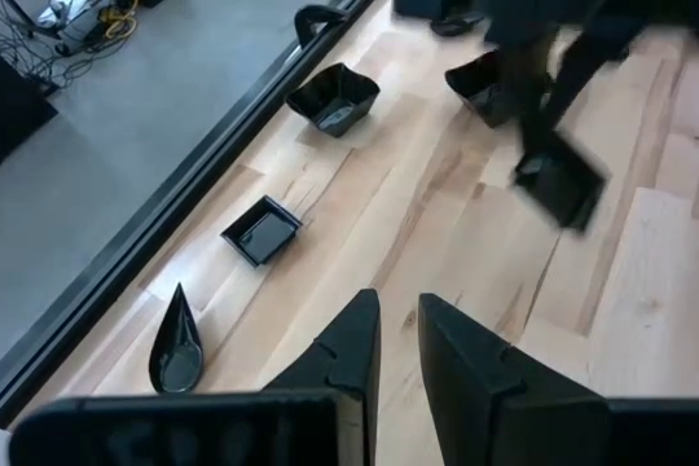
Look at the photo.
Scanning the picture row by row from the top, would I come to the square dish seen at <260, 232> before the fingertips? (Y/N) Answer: Y
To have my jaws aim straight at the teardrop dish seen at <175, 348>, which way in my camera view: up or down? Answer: down
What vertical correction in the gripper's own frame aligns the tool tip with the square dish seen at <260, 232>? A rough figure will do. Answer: down 9 centimeters
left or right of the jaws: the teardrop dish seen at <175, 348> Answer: left
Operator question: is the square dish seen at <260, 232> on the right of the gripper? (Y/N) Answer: N
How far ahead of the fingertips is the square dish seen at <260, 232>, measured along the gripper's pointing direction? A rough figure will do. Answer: 30 centimeters
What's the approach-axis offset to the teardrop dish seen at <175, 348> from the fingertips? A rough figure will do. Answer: 21 centimeters
